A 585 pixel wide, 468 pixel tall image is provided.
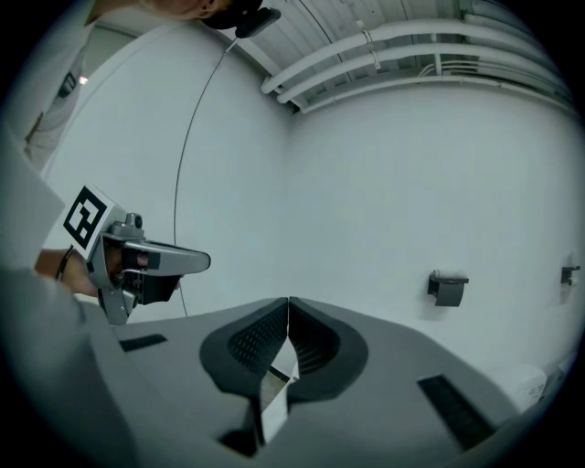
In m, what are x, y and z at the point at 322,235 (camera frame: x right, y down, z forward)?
(0.204, 0.026, 0.903)

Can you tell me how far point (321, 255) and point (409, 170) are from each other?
75.3 centimetres

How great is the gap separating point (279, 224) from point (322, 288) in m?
0.62

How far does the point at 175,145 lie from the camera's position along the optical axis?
1.691 feet

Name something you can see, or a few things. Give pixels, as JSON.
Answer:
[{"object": "small wall fitting", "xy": [447, 286]}]

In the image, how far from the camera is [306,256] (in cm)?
94.9

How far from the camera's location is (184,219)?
0.59 metres

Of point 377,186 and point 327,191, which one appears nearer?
point 377,186

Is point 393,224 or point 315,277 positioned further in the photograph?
point 315,277

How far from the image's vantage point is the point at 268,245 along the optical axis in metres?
1.06

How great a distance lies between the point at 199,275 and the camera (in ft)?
2.10

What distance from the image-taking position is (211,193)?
2.304 feet

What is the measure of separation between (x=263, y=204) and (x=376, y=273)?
878 millimetres

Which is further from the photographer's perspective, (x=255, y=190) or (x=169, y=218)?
(x=255, y=190)

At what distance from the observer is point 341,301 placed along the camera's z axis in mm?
747

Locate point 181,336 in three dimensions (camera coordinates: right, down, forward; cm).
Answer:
(-4.9, 4.7, 4.3)

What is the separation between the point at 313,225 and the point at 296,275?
0.39m

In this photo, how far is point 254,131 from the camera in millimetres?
928
